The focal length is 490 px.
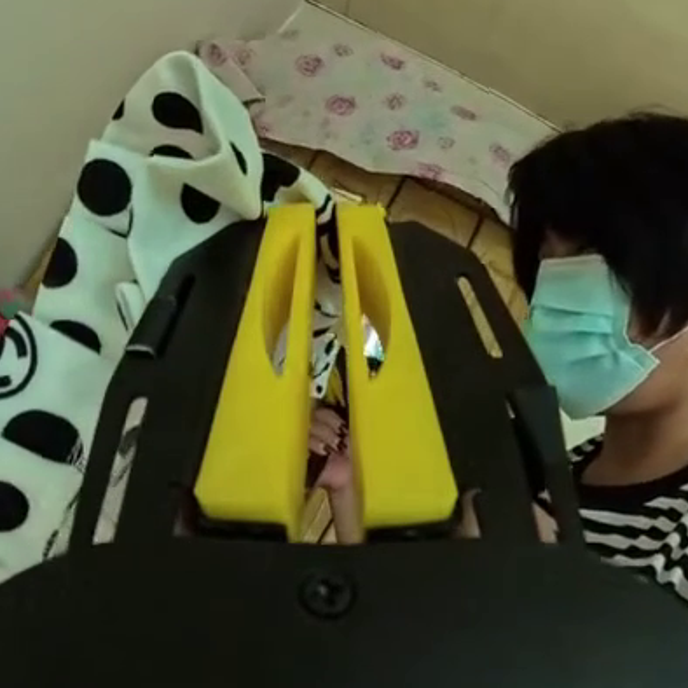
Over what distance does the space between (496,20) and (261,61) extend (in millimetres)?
1353

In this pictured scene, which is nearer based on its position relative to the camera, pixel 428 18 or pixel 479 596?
pixel 479 596

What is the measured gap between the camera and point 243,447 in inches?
2.91

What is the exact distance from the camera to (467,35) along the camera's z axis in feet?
8.072

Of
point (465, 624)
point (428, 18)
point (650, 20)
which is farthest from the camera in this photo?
point (428, 18)

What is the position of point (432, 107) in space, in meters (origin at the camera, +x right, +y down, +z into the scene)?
(0.477, -1.218, 2.341)

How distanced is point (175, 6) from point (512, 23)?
1.807 metres

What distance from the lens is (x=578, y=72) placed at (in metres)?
2.290

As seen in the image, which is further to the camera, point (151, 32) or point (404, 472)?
point (151, 32)

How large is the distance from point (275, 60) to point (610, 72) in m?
1.863

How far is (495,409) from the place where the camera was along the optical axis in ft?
0.260

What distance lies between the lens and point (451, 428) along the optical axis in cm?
7.7

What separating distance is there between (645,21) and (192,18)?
7.518 feet

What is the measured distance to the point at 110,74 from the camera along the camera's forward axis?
5.800ft

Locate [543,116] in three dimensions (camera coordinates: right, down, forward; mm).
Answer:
(1310, -1397, 2758)

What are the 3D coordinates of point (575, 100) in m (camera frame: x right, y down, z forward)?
(1.423, -1.388, 2.507)

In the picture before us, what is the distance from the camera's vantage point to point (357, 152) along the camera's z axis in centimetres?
228.4

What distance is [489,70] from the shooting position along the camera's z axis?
263.0 cm

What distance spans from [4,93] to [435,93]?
207.8 centimetres

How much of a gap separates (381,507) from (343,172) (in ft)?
8.042

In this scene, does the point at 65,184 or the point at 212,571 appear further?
the point at 65,184

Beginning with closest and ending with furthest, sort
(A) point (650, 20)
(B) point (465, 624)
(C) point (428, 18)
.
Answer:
(B) point (465, 624), (A) point (650, 20), (C) point (428, 18)

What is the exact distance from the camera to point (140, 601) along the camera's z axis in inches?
2.12
